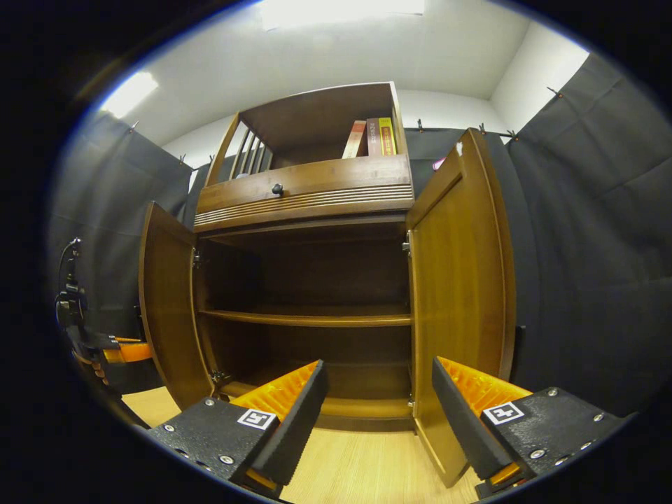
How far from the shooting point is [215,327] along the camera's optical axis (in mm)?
583

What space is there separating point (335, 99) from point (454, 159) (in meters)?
0.756

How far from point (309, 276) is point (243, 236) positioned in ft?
1.197

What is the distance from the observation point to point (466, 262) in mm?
172

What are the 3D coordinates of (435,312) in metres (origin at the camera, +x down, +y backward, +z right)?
(0.093, -0.268, 0.132)

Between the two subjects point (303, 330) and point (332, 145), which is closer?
point (303, 330)

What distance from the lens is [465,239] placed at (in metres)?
0.174

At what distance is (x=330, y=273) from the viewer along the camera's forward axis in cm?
83.5

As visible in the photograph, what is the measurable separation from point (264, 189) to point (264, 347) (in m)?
0.705

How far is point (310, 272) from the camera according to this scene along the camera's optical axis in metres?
0.854

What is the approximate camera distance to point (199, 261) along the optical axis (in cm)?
56.2

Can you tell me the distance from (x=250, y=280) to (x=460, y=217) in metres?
0.799

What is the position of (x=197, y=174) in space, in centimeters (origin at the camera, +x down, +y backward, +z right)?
(-52.7, -110.2, -86.6)

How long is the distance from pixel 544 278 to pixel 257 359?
128.4 centimetres

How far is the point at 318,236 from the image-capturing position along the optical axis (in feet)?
2.075

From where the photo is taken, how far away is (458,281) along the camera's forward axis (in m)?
0.191

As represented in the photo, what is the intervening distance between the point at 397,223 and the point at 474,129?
12.69 inches

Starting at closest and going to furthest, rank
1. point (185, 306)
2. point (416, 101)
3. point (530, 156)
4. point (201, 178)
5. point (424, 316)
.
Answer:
point (424, 316), point (185, 306), point (530, 156), point (201, 178), point (416, 101)

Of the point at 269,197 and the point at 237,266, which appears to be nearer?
the point at 269,197

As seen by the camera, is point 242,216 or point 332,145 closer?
point 242,216

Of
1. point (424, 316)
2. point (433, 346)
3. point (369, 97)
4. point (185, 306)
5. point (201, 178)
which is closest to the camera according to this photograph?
point (433, 346)

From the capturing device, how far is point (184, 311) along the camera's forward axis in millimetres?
484

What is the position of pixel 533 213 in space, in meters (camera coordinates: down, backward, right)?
(-0.231, -0.761, 0.952)
